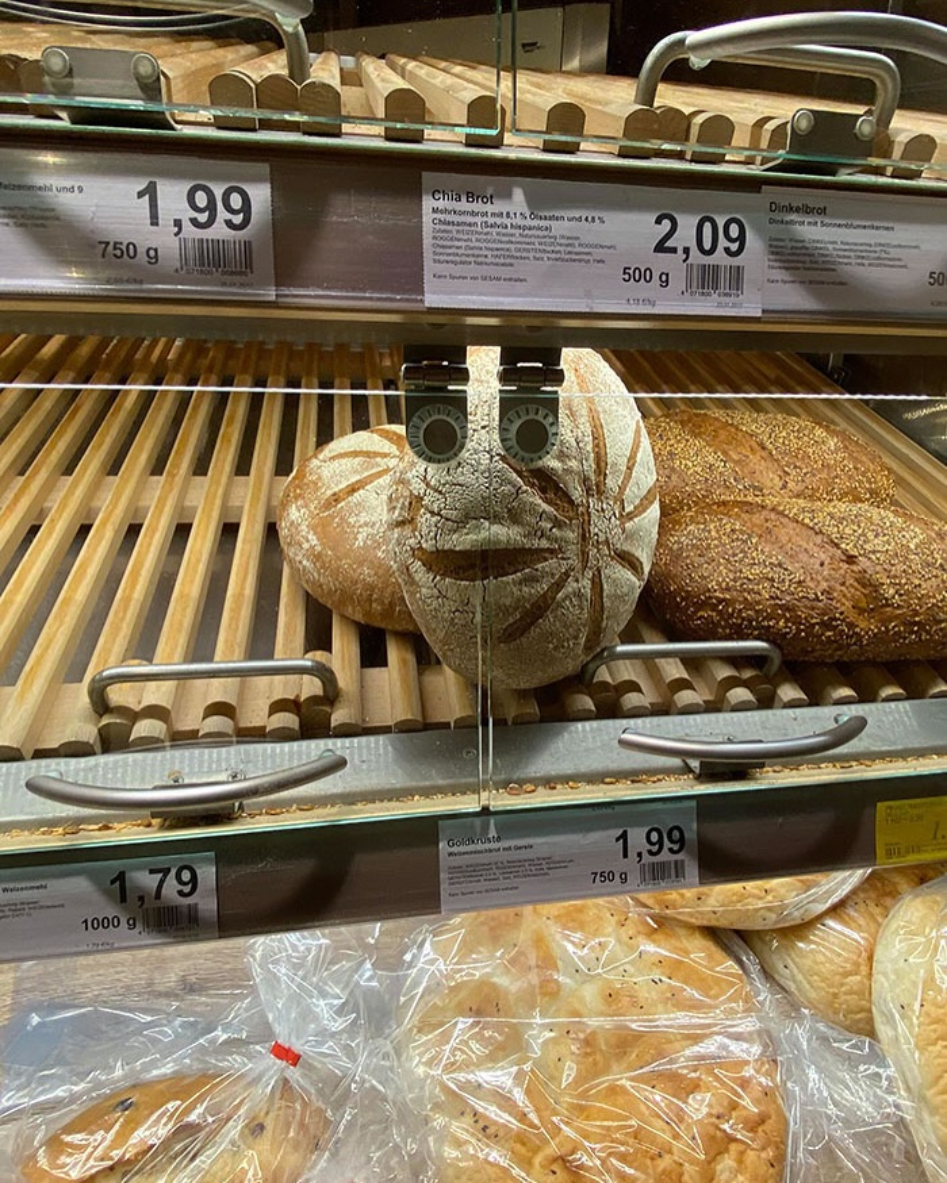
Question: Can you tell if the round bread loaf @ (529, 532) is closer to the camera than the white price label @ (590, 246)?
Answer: no

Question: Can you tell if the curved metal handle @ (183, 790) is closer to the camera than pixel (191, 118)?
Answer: no

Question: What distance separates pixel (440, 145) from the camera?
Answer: 59 cm

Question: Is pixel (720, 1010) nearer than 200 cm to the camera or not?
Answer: yes

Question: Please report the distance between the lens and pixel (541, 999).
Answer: 96 cm

